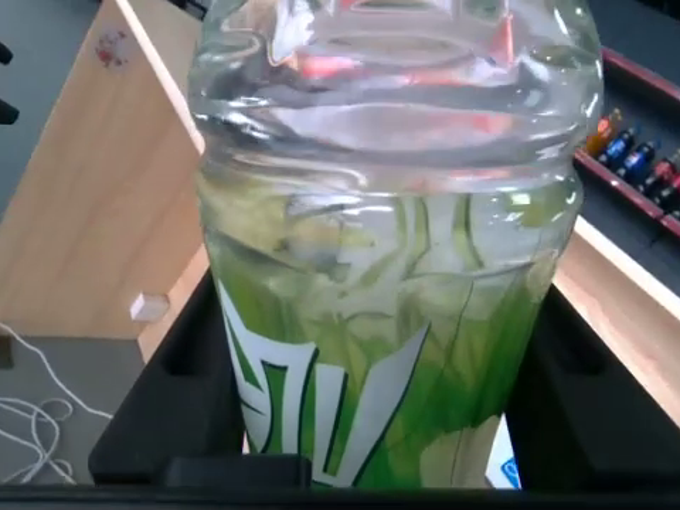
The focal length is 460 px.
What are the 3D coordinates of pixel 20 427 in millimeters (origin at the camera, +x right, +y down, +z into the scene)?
(-752, 406, 1088)

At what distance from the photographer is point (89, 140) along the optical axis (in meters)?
0.976

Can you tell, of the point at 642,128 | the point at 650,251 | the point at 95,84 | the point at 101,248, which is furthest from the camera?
the point at 642,128

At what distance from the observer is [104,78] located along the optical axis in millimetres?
910

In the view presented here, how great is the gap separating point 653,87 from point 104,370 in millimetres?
2540

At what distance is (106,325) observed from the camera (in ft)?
4.307

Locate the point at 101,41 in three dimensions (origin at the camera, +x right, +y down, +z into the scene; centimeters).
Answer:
(-44.8, -40.1, 86.8)

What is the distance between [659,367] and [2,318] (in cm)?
139.1

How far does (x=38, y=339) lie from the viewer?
4.204 feet

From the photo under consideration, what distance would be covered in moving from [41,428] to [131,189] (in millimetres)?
614

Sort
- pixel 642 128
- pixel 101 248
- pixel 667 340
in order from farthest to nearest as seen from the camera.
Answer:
pixel 642 128
pixel 101 248
pixel 667 340

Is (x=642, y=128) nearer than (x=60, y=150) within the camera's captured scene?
No

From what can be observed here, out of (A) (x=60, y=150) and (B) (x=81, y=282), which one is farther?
(B) (x=81, y=282)

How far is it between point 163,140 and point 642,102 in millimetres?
2278

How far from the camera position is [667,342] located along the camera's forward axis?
60.0 centimetres

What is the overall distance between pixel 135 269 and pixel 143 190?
0.247 meters

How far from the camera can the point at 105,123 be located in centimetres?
96.6

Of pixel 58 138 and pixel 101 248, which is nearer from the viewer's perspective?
pixel 58 138

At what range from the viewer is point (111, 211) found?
1096mm

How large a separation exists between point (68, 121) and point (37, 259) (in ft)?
1.217

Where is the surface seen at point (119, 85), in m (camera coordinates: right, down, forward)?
(-0.443, -0.341, 0.932)

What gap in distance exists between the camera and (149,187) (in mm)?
1097

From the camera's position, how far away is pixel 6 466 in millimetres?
1013
